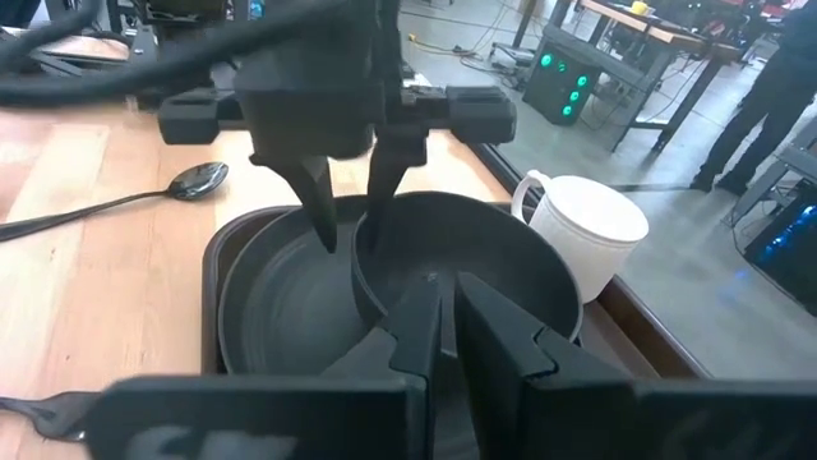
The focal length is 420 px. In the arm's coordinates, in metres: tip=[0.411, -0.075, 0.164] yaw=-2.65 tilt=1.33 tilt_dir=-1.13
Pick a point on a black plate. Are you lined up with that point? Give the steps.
Black plate: pixel (255, 307)
Going straight down, the gripper lands: below the picture
Gap right in the picture ≈ -0.083 m
Gap up in the picture ≈ 0.116 m
Picture right, in the arm's axes = (cos(yaw), sin(yaw)) = (cos(-2.65), sin(-2.65)) = (-0.882, -0.472)
Picture up, in the arm's axes = (-sin(yaw), cos(yaw)) = (0.472, -0.882)
Move = gap right · picture right + gap up · picture up = -0.083 · (-0.882, -0.472) + 0.116 · (0.472, -0.882) = (0.128, -0.063) m
New position = tip + move = (0.411, -0.075) + (0.128, -0.063) = (0.539, -0.138) m
Length of the move = √(0.128² + (-0.063)²) = 0.143 m
Lined up (within 0.02 m)? 0.143 ≥ 0.02, so no
